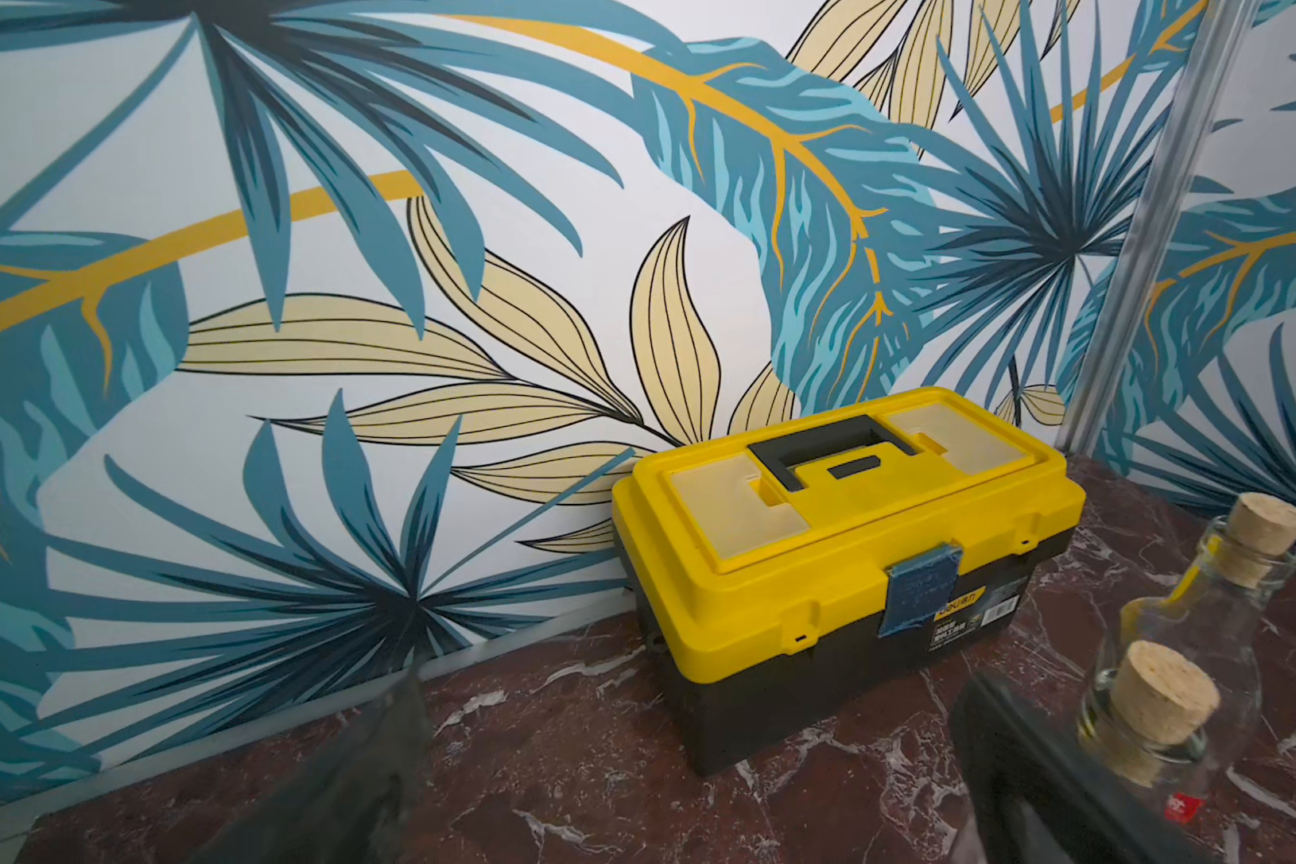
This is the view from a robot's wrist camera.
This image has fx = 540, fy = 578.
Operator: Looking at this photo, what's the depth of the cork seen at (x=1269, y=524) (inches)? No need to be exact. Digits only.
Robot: 9
